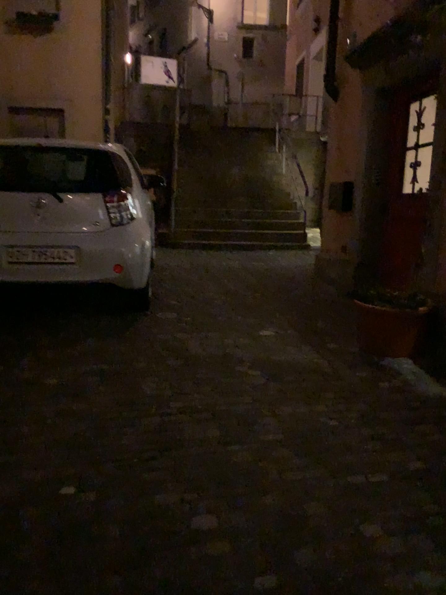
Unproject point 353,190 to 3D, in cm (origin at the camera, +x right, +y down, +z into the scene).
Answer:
(132, -101, 495)

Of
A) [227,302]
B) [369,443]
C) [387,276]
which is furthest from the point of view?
[227,302]

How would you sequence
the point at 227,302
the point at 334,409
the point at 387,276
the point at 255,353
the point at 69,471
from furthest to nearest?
the point at 227,302 > the point at 387,276 > the point at 255,353 > the point at 334,409 > the point at 69,471

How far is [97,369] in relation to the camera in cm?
308

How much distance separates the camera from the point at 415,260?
12.7ft

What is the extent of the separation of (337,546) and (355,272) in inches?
138

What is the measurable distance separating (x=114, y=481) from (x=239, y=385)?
3.48 feet

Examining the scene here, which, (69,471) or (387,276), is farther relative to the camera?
(387,276)

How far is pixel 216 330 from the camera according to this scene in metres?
3.80

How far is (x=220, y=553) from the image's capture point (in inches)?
65.7

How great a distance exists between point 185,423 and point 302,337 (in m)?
1.49

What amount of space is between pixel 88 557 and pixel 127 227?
269 centimetres

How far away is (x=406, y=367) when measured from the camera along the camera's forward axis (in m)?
3.19

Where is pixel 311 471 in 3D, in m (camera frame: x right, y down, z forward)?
(0.38, 0.78, 2.11)

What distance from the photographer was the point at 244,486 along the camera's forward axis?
2012 mm

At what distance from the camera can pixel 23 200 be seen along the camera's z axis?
3.74 metres

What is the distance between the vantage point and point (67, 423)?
2.46 metres

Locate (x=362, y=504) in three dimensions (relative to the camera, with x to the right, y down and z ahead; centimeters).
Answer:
(55, 83, 192)

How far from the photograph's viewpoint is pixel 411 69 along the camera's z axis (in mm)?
3984

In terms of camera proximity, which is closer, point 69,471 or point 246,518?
point 246,518

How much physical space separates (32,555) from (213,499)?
669mm

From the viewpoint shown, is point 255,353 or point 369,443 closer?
point 369,443

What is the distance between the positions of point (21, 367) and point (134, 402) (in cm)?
90
